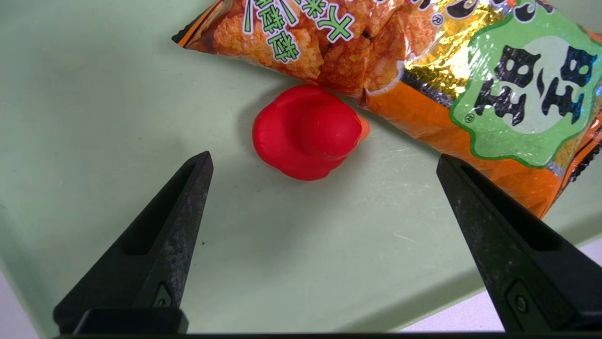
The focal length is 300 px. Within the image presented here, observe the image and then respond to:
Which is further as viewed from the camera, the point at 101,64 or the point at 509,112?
the point at 101,64

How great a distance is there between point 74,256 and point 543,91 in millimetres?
239

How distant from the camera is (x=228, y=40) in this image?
115 mm

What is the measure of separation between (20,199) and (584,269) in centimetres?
22.8

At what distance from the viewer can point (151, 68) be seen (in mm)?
156

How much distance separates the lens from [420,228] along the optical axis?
176mm

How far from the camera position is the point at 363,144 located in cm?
16.9

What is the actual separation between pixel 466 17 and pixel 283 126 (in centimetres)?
8.5

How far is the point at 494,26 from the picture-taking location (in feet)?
0.38

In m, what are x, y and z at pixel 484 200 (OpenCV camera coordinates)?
(0.057, 0.009, 0.093)

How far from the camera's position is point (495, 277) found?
87 millimetres

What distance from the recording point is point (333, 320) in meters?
0.18

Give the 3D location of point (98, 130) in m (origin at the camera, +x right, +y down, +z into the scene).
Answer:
(-0.105, -0.021, 0.157)

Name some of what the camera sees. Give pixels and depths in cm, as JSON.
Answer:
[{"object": "long orange snack bag", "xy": [470, 94], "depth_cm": 12.2}, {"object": "small red duck toy", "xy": [308, 134], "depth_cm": 13.2}]

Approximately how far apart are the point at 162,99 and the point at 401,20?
0.394ft

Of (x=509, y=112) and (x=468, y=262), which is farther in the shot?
(x=468, y=262)

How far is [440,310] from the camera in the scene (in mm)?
175

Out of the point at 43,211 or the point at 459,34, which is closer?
the point at 459,34
